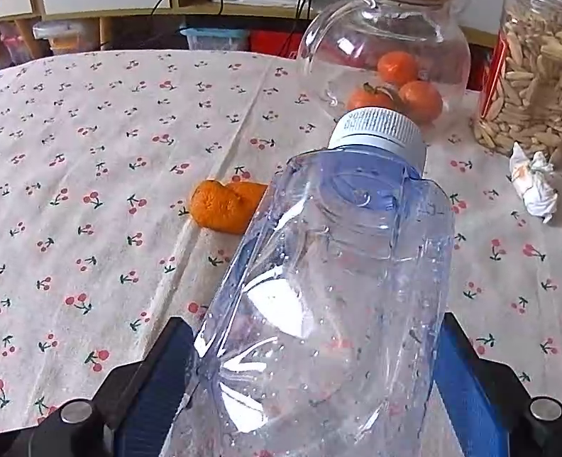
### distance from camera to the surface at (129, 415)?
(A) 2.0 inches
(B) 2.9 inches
B

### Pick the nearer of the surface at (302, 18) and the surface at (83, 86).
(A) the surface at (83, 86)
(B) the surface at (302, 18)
A

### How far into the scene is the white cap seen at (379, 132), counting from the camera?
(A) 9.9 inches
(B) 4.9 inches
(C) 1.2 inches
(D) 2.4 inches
B

